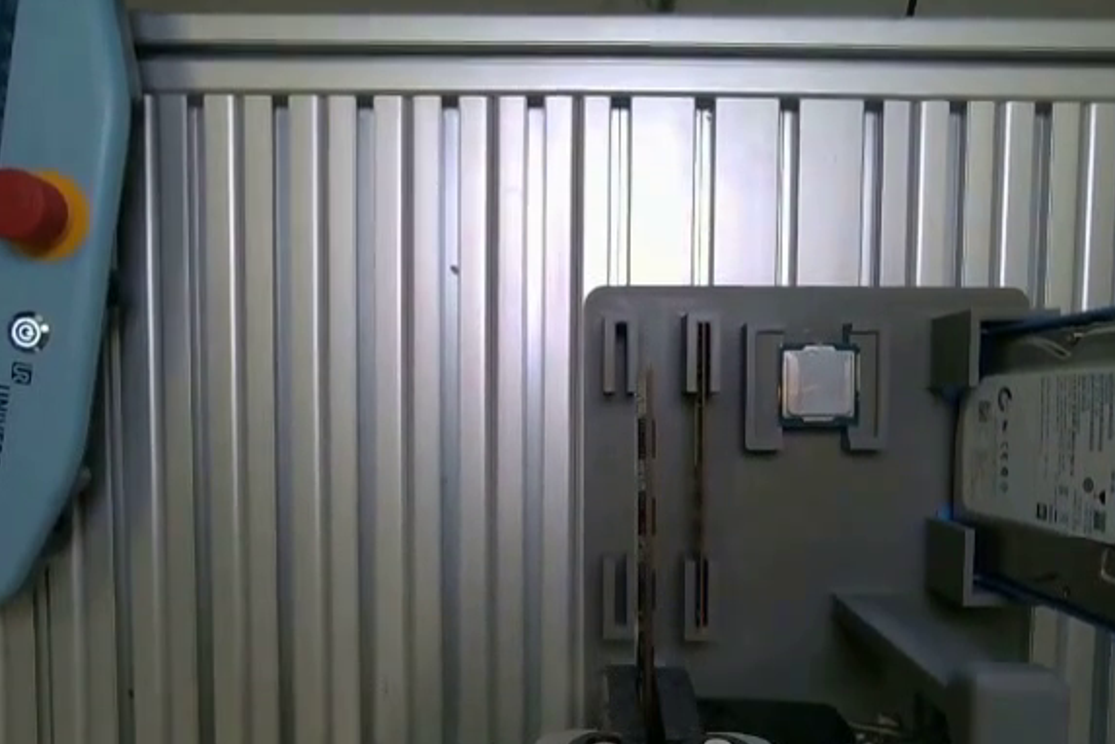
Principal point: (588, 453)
> With axes x right, y down, z forward, give the vector in cm that goes from the camera to the hard drive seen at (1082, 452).
17.0, 0.0, 26.3
> In the camera's frame, with x right, y down, z forward, what is the (x, y, z) position of the square silver processor chip in cm?
10.2, -3.6, 34.1
